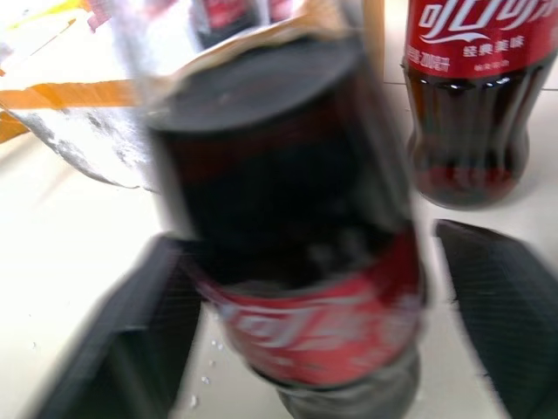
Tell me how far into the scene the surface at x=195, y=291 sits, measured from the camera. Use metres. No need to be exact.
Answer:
0.07 m.
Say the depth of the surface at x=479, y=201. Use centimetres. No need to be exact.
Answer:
18 cm.
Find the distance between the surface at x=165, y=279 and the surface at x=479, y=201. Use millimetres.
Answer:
173 mm.
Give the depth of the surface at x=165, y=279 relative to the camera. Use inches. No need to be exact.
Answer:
3 in.
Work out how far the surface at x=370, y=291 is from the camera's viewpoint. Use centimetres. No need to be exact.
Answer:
7 cm.
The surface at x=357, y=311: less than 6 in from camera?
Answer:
Yep.
